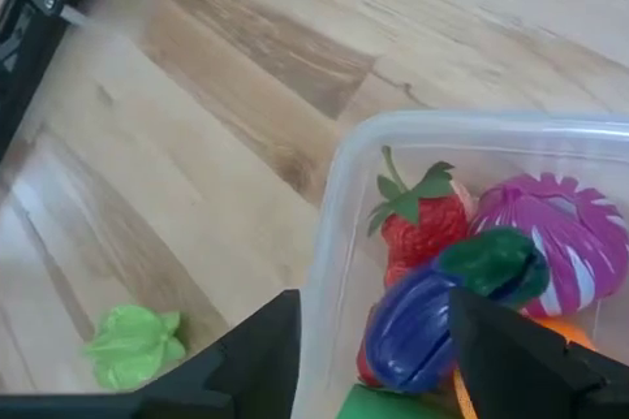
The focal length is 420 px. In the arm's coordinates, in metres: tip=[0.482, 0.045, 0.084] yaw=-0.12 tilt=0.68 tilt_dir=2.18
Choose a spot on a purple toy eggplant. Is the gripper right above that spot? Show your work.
Purple toy eggplant: at (492, 263)
Where the gripper would land: (417, 301)
Gap right in the image ~ 0.024 m
Gap up in the image ~ 0.012 m
Image right, in the arm's axes = (cos(yaw), sin(yaw)) = (cos(-0.12), sin(-0.12)) = (0.993, -0.120)
Image up, in the arm's axes = (-sin(yaw), cos(yaw)) = (0.120, 0.993)
Move = gap right * image right + gap up * image up = 0.024 * (0.993, -0.120) + 0.012 * (0.120, 0.993) = (0.025, 0.009) m
Target = tip + move = (0.482, 0.045) + (0.025, 0.009) = (0.507, 0.054) m
Length of the move = sqrt(0.025**2 + 0.009**2) = 0.027 m
Lined up (within 0.02 m)? 0.027 >= 0.02, so no
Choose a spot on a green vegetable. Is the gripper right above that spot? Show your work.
Green vegetable: at (133, 346)
Where the gripper would land: (417, 301)
Gap right in the image ~ -0.174 m
Gap up in the image ~ -0.029 m
Image right, in the arm's axes = (cos(yaw), sin(yaw)) = (cos(-0.12), sin(-0.12)) = (0.993, -0.120)
Image up, in the arm's axes = (-sin(yaw), cos(yaw)) = (0.120, 0.993)
Move = gap right * image right + gap up * image up = -0.174 * (0.993, -0.120) + (-0.029) * (0.120, 0.993) = (-0.176, -0.008) m
Target = tip + move = (0.482, 0.045) + (-0.176, -0.008) = (0.306, 0.037) m
Length of the move = sqrt((-0.176)**2 + (-0.008)**2) = 0.176 m
Lined up (within 0.02 m)? 0.176 >= 0.02, so no
